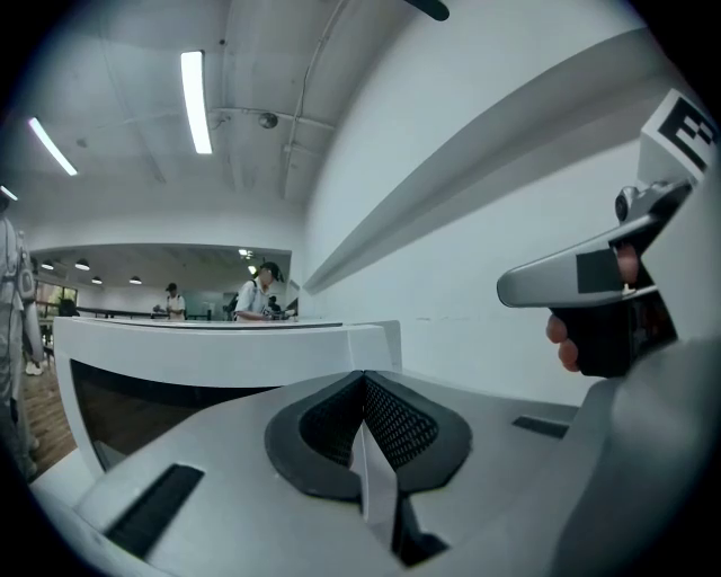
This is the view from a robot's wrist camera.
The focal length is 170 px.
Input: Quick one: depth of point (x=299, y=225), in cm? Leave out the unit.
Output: 275.4
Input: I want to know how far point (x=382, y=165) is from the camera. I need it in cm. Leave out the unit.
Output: 66.8
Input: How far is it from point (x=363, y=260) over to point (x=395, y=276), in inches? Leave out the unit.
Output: 14.9
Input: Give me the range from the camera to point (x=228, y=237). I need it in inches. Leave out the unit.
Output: 86.8
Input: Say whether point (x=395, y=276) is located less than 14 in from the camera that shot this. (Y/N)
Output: N
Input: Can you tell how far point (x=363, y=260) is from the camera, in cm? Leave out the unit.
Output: 115.9
